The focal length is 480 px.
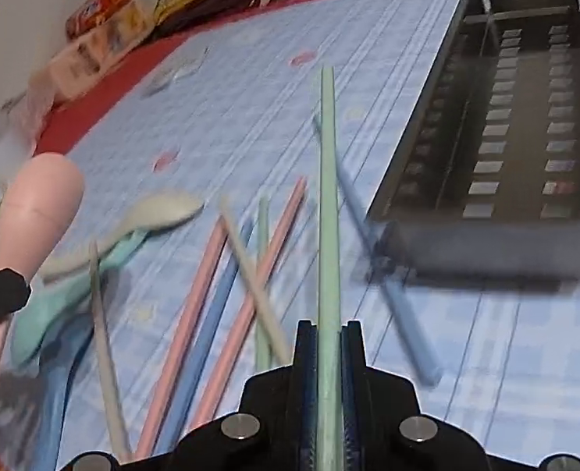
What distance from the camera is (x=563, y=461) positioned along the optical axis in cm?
6.6

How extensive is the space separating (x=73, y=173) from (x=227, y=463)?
0.597ft

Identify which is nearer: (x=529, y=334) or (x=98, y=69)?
(x=529, y=334)

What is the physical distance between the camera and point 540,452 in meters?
0.127

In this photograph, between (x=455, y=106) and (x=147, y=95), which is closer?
(x=455, y=106)

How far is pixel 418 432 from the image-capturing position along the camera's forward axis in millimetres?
80

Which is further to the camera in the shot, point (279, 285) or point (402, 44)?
point (402, 44)

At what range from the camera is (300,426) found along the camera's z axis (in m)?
0.084

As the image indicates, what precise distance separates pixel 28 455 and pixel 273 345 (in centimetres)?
16.3

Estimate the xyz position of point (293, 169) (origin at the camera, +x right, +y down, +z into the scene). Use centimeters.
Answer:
(0.2, -4.2, 30.6)

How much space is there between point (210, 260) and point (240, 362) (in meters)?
0.073

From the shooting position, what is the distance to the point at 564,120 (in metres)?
0.226

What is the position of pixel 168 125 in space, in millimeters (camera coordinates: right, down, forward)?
(-123, -108, 463)

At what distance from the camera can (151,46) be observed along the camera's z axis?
0.823m

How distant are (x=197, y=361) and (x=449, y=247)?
0.418 feet

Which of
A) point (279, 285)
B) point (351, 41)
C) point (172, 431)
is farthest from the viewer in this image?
point (351, 41)

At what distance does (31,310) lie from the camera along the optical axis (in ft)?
0.955

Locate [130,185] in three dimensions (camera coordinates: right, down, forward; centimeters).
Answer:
(-13.8, -4.2, 39.9)

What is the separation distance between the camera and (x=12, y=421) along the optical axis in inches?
9.81

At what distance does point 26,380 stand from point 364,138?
0.893 feet

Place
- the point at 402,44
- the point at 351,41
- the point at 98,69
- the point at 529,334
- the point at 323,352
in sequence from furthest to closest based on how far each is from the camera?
the point at 98,69, the point at 351,41, the point at 402,44, the point at 529,334, the point at 323,352

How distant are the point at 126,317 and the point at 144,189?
13.9cm

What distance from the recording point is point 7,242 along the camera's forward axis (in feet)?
0.626
